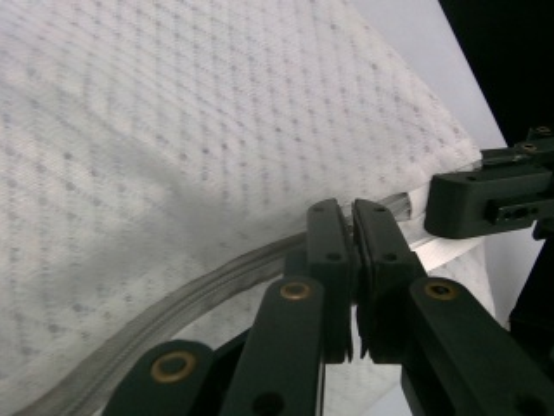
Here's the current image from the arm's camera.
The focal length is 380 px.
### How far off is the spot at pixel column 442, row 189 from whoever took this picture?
The spot at pixel column 442, row 189 lies at roughly 14.2 cm from the camera.

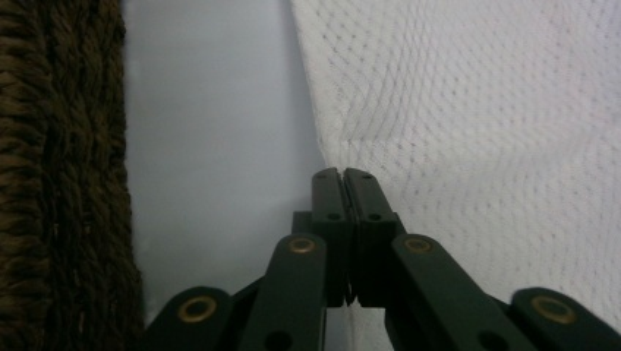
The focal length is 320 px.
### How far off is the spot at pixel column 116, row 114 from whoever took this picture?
The spot at pixel column 116, row 114 lies at roughly 12.3 cm from the camera.

